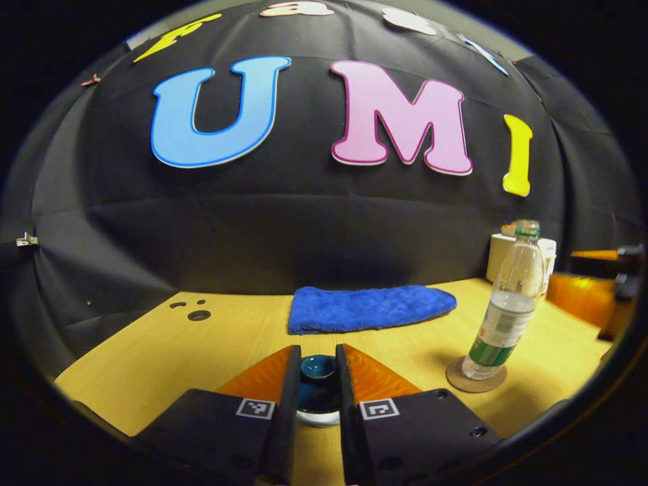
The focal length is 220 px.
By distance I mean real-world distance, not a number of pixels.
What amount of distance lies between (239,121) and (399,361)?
54.0cm

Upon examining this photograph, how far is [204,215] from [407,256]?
459 millimetres

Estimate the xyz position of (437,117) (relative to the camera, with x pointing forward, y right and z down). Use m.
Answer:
(0.362, 0.261, -0.325)

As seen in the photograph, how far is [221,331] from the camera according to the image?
335 millimetres

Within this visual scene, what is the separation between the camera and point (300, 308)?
39.3 centimetres

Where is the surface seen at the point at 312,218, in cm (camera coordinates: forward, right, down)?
(42.3, -2.3, -5.5)

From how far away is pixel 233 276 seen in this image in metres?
0.475

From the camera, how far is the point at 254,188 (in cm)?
38.9

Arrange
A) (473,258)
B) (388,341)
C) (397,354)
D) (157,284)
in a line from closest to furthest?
(397,354) → (388,341) → (157,284) → (473,258)

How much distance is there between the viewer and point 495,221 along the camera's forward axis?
467 millimetres

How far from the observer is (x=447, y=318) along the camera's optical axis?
14.00 inches

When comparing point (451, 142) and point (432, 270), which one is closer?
point (451, 142)

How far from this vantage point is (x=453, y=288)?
0.494 meters

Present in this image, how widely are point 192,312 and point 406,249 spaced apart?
517 millimetres

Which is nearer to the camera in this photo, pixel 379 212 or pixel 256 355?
pixel 256 355

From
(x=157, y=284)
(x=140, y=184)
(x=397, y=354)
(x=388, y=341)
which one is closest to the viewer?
(x=397, y=354)

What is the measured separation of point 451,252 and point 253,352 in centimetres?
51.1

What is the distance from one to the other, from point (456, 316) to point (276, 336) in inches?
14.06

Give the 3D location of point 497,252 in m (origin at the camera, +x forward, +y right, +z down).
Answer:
(0.475, 0.504, 0.028)

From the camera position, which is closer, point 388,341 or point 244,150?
point 388,341

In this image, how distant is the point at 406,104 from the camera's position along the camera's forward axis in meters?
0.351

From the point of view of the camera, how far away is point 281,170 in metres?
0.382

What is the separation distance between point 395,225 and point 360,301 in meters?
0.197
